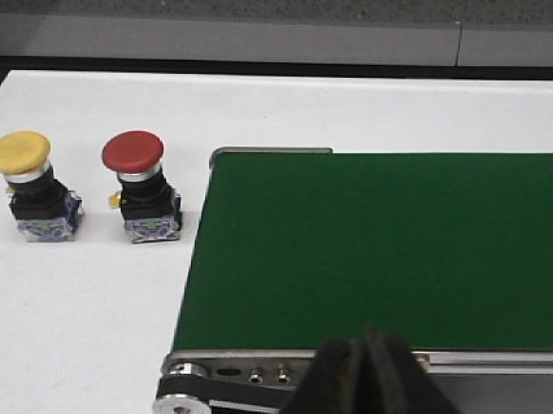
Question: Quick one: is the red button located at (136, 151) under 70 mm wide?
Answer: Yes

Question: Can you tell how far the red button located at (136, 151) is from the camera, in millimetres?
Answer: 412

